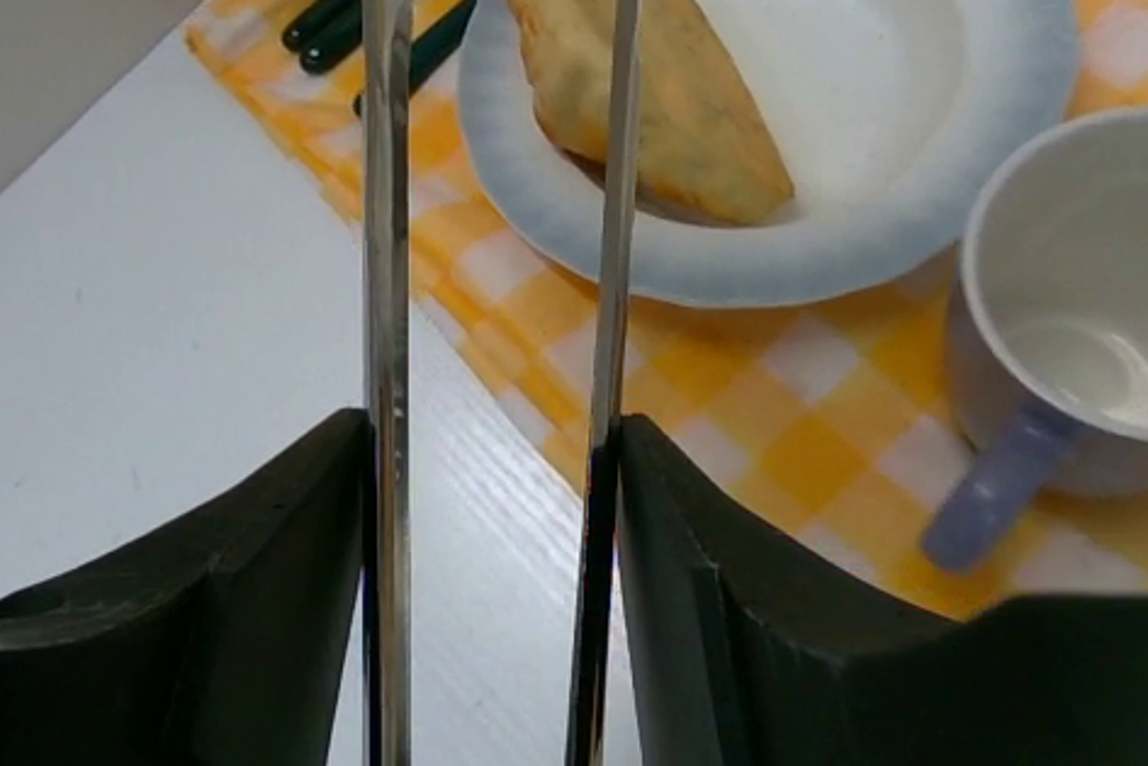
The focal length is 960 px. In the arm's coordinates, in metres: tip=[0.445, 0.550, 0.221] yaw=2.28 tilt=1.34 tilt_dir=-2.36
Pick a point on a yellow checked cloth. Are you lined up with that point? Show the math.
Yellow checked cloth: at (798, 392)
Spot straight below the gripper: (660, 614)
Gap right in the image ≈ 0.050 m
Gap up in the image ≈ 0.068 m
Image right, in the arm's axes = (cos(yaw), sin(yaw)) = (cos(2.28), sin(2.28)) = (-0.651, 0.759)
Image up, in the arm's axes = (-sin(yaw), cos(yaw)) = (-0.759, -0.651)
Move = gap right × image right + gap up × image up = 0.050 × (-0.651, 0.759) + 0.068 × (-0.759, -0.651) = (-0.084, -0.006) m
Target = tip + move = (0.445, 0.550) + (-0.084, -0.006) = (0.361, 0.544) m
Distance to move = √((-0.084)² + (-0.006)²) = 0.084 m
Lined up (within 0.02 m)? 0.084 ≥ 0.02, so no
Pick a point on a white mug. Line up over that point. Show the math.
White mug: at (1127, 319)
Spot straight below the gripper: (660, 614)
Gap right in the image ≈ 0.146 m
Gap up in the image ≈ 0.075 m
Image right, in the arm's axes = (cos(yaw), sin(yaw)) = (cos(2.28), sin(2.28)) = (-0.651, 0.759)
Image up, in the arm's axes = (-sin(yaw), cos(yaw)) = (-0.759, -0.651)
Move = gap right × image right + gap up × image up = 0.146 × (-0.651, 0.759) + 0.075 × (-0.759, -0.651) = (-0.152, 0.062) m
Target = tip + move = (0.445, 0.550) + (-0.152, 0.062) = (0.293, 0.612) m
Distance to move = √((-0.152)² + 0.062²) = 0.164 m
Already lined up (within 0.02 m)? 0.164 ≥ 0.02, so no
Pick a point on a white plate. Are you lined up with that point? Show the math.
White plate: at (944, 3)
Spot straight below the gripper: (660, 614)
Gap right in the image ≈ 0.116 m
Gap up in the image ≈ 0.196 m
Image right, in the arm's axes = (cos(yaw), sin(yaw)) = (cos(2.28), sin(2.28)) = (-0.651, 0.759)
Image up, in the arm's axes = (-sin(yaw), cos(yaw)) = (-0.759, -0.651)
Move = gap right × image right + gap up × image up = 0.116 × (-0.651, 0.759) + 0.196 × (-0.759, -0.651) = (-0.224, -0.040) m
Target = tip + move = (0.445, 0.550) + (-0.224, -0.040) = (0.221, 0.510) m
Distance to move = √((-0.224)² + (-0.040)²) = 0.228 m
Lined up (within 0.02 m)? 0.228 ≥ 0.02, so no
